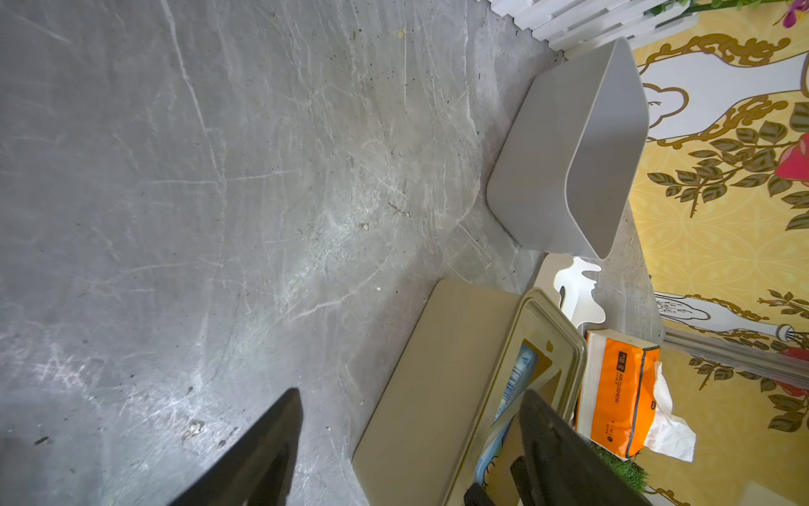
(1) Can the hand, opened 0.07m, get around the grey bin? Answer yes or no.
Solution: no
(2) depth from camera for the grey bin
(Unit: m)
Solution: around 0.255m
